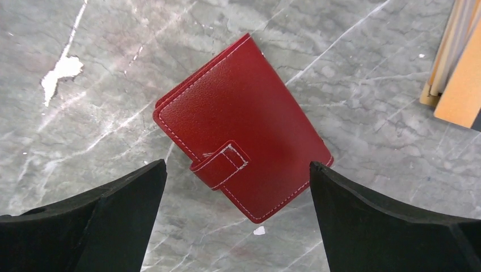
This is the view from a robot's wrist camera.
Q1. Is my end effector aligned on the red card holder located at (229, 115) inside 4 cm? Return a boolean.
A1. true

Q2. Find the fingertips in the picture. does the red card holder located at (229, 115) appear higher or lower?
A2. higher

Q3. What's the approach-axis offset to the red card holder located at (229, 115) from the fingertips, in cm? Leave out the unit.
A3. 2.3

